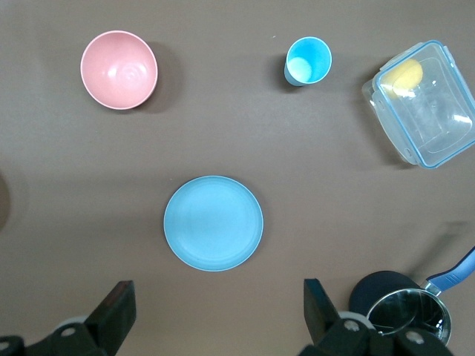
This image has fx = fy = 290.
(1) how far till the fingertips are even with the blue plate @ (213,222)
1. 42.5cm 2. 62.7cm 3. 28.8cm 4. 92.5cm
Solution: 1
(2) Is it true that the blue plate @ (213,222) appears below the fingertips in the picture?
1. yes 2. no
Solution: 2
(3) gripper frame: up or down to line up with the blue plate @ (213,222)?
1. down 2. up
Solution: 1
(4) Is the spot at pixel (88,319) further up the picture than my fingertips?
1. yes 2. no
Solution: 2
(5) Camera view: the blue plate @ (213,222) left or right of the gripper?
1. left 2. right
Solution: 1
